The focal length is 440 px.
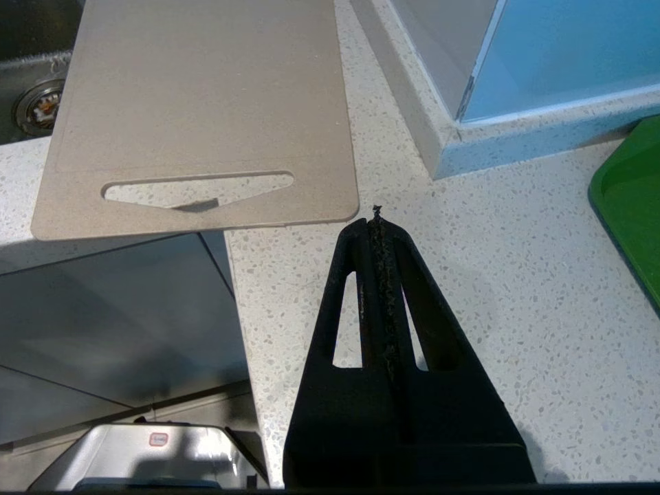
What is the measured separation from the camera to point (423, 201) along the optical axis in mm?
352

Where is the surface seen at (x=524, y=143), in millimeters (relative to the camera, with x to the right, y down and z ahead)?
(155, -83, 350)

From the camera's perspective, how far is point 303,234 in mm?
338

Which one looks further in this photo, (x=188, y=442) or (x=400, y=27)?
(x=188, y=442)

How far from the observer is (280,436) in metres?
0.264

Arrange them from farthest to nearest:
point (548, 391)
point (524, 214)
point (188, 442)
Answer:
point (188, 442) > point (524, 214) > point (548, 391)

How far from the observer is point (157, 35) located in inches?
16.83

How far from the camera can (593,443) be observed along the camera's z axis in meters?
0.272

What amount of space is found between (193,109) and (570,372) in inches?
14.24

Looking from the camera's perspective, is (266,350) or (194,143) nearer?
(266,350)

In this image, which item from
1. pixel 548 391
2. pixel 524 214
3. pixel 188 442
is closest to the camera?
pixel 548 391

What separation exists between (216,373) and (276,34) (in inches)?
28.19

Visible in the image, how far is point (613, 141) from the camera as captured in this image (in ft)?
1.256

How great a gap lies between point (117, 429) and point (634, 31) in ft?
3.222

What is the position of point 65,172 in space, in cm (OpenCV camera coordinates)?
(-21.7, -6.2, 35.8)

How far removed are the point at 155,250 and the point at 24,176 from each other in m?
0.119

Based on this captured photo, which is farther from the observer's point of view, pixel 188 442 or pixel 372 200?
pixel 188 442

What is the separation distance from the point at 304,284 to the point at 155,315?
324 millimetres

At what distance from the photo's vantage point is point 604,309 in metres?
0.314

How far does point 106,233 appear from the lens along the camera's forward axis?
0.335m

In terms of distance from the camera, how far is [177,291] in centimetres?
50.4

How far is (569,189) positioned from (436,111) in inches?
5.20

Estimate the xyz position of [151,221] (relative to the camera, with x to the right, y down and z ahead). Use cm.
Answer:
(-13.9, -2.0, 34.1)
